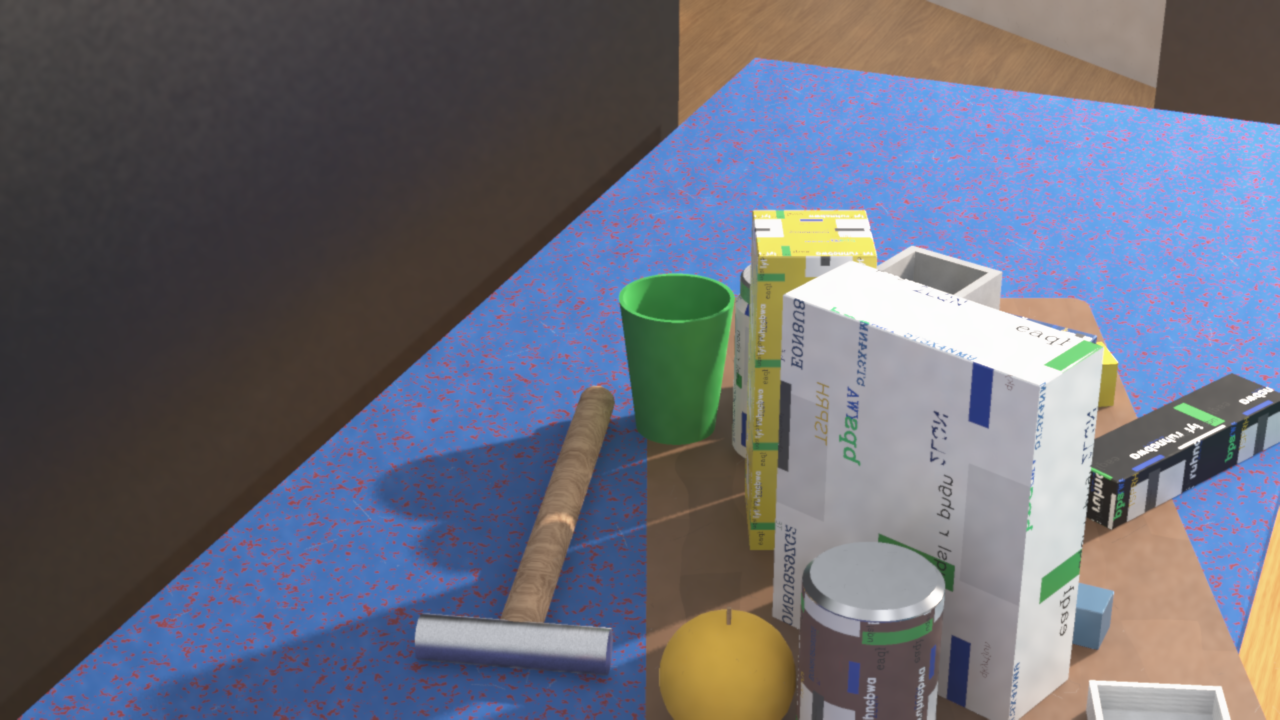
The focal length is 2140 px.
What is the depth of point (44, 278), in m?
1.285
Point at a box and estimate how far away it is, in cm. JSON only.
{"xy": [1179, 447], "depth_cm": 138.7}
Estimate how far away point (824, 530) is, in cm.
121.9
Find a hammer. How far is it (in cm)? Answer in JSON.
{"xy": [537, 575], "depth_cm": 126.8}
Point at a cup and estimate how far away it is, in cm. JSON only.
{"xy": [676, 353], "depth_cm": 142.2}
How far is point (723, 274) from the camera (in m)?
1.717
